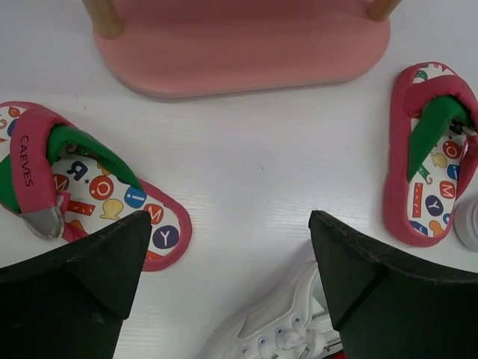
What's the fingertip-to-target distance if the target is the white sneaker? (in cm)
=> 17.1
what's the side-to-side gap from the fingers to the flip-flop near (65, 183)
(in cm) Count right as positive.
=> -18.0
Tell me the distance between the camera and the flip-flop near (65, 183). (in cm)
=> 30.6
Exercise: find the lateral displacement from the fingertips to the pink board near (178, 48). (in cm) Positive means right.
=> -7.0
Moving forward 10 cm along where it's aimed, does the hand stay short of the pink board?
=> yes
